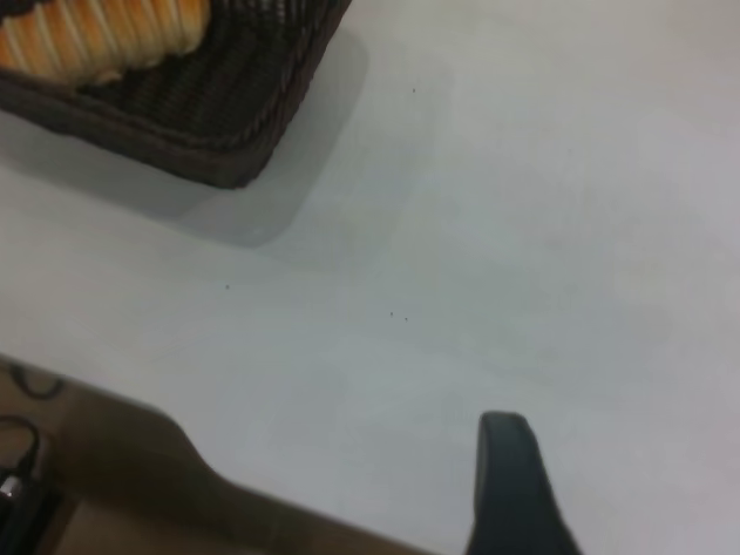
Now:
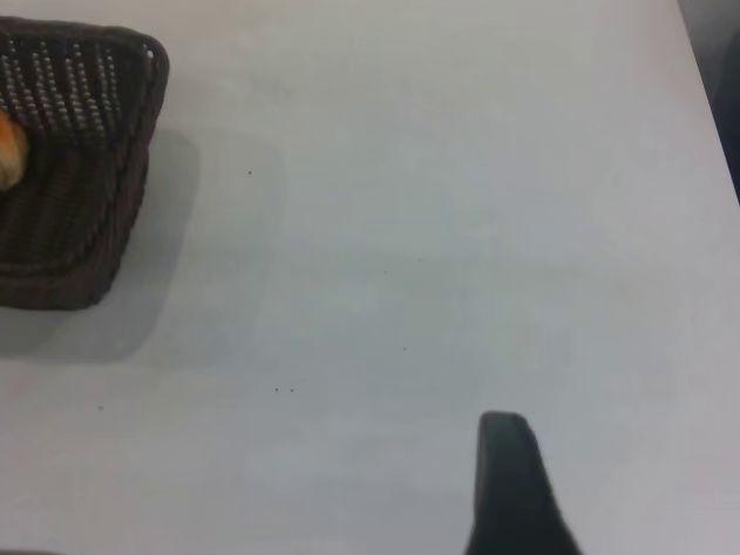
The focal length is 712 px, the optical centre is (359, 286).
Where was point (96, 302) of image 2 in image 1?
[243, 186]
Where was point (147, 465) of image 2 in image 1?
[257, 352]
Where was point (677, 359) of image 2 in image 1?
out of view
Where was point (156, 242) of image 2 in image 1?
[309, 140]
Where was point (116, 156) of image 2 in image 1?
[297, 47]
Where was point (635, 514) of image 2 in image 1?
[726, 534]
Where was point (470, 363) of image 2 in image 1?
[594, 338]
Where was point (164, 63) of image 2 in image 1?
out of view
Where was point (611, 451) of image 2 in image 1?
[719, 465]
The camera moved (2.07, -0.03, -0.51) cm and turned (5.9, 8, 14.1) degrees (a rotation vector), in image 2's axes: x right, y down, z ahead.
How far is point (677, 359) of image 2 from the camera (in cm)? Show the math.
Same point in image 1: out of view, so can't triangulate
Depth ≈ 47.6 cm
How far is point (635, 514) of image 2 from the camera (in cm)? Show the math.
Same point in image 1: (726, 534)
Lens distortion: small
Corrected for the turn = (726, 534) rotated by (-5.9, -8, -14.1) degrees = (674, 516)
Disparity in x = 674 - 635 = 39 px
Pixels from centre = 674 - 359 = 315 px
Depth = (focal length · move right - pixels from centre · move ahead) / disparity = (712 · 2.07 - 315 · (-0.51)) / 39 = (1473.84 - (-160.65)) / 39 = 1634.49 / 39 = 41.9 cm
